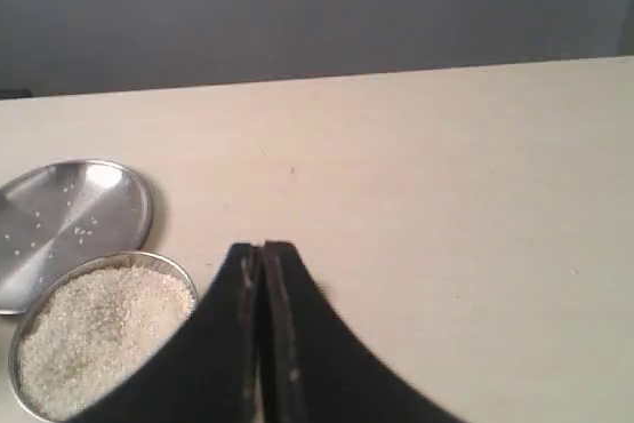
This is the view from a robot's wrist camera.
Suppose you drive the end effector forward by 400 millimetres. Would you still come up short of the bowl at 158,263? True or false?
false
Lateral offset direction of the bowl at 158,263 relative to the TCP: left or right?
left
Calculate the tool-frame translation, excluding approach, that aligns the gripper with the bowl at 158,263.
left 83 millimetres, down 185 millimetres
